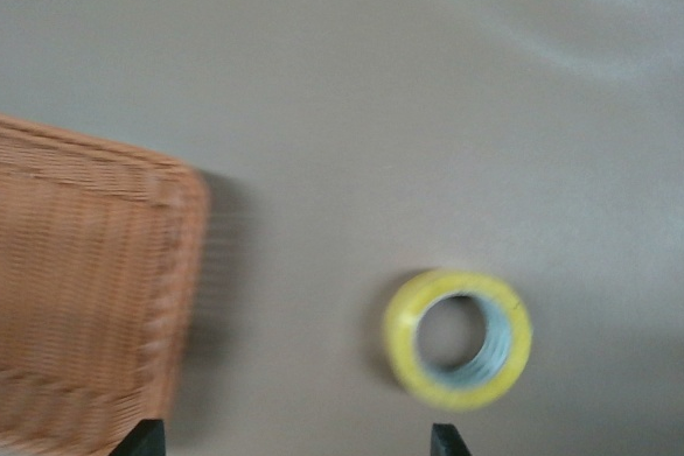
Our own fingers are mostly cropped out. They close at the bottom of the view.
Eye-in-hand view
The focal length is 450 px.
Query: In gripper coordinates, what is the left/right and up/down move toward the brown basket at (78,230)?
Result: 20.0 centimetres to the left, then 8.2 centimetres up.
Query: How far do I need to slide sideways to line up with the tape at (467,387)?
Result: 12.1 centimetres to the right.
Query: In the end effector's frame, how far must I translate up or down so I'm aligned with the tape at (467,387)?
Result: 4.3 centimetres down.
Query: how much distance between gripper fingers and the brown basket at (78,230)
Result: Roughly 31.0 centimetres.
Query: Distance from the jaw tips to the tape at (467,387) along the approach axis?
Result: Roughly 19.0 centimetres.
